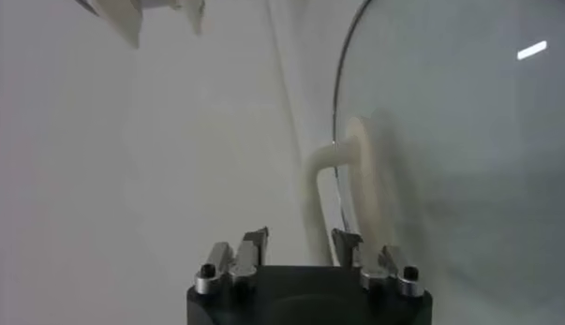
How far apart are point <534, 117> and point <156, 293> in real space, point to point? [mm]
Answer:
About 601 millimeters.
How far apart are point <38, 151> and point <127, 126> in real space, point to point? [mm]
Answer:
About 156 millimeters.
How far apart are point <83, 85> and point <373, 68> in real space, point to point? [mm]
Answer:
About 548 millimeters.
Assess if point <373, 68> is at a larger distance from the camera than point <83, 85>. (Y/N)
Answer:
N
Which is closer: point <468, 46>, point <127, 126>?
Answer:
It looks like point <468, 46> is nearer.
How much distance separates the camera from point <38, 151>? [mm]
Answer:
About 551 millimeters from the camera.
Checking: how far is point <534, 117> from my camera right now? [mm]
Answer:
About 117 millimeters.
